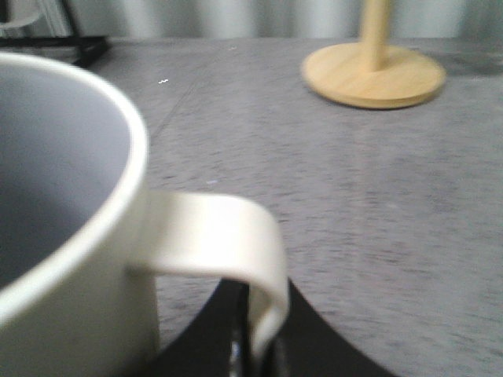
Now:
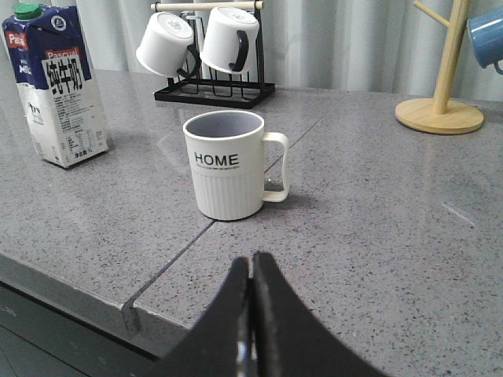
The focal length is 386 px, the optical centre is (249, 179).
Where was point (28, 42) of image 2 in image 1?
out of view
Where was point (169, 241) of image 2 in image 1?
out of view
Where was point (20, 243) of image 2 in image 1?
out of view
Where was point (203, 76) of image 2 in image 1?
out of view
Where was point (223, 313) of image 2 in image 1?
on the gripper
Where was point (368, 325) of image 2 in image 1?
out of view
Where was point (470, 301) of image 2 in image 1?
out of view
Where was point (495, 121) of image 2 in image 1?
[454, 73]
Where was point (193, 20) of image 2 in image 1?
out of view
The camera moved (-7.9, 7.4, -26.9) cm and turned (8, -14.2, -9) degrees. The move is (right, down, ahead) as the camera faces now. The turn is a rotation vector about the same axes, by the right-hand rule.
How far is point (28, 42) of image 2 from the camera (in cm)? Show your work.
Match in image 1: out of view, so can't triangulate
Depth ≈ 46.1 cm
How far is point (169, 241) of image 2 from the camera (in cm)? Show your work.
Match in image 1: out of view, so can't triangulate
Depth ≈ 38.3 cm
